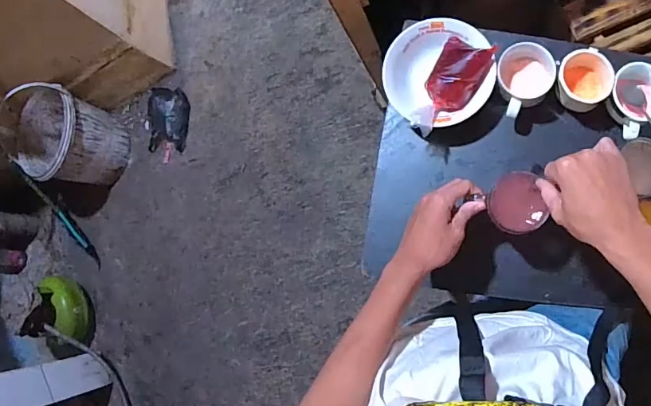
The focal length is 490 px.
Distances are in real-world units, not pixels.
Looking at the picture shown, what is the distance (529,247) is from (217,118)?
3.950ft

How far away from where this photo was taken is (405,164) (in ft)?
2.31

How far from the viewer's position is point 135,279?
5.401ft

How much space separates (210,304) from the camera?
61.26 inches

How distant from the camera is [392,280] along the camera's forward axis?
1.780ft

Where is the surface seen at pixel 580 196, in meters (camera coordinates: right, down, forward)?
(0.235, -0.003, 0.411)

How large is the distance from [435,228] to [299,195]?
96.8 centimetres

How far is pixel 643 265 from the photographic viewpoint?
14.65 inches

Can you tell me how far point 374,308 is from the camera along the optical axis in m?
0.53

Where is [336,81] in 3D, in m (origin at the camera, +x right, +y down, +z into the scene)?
(0.027, -0.373, 1.500)

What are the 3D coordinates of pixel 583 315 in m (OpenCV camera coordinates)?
(0.344, 0.166, 0.598)

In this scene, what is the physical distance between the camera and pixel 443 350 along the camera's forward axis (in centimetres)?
47.4

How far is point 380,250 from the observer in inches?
27.25

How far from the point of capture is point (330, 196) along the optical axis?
58.25 inches
